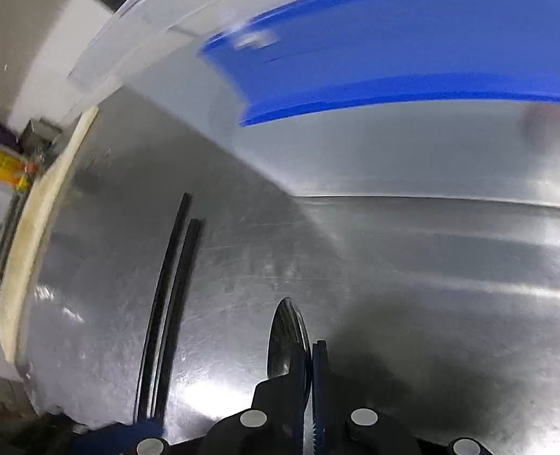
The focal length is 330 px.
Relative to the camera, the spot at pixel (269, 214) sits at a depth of 23.3 cm.
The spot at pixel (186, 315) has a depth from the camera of 24.4 cm.
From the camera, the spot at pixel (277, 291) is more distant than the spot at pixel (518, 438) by 10.5 cm.
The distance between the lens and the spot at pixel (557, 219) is 12.8 cm.
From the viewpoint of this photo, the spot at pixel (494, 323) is 13.3 cm away.
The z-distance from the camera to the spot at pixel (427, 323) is 15.2 cm.
